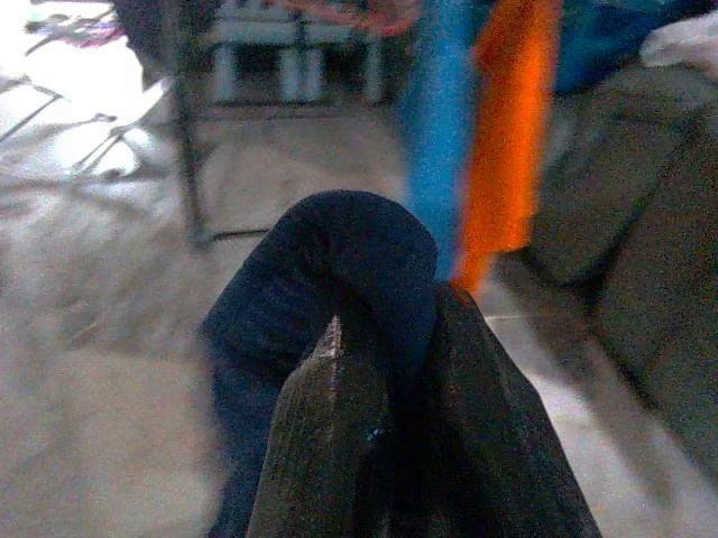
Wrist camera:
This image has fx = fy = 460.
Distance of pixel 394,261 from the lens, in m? Its depth is about 0.070 m.
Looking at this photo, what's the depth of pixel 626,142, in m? That's 0.860 m.
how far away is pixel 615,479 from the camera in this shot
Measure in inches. Its depth is about 32.2 in.
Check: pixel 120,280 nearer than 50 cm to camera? no
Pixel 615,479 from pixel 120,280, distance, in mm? My estimate is 1082 mm.
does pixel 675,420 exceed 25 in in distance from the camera yes
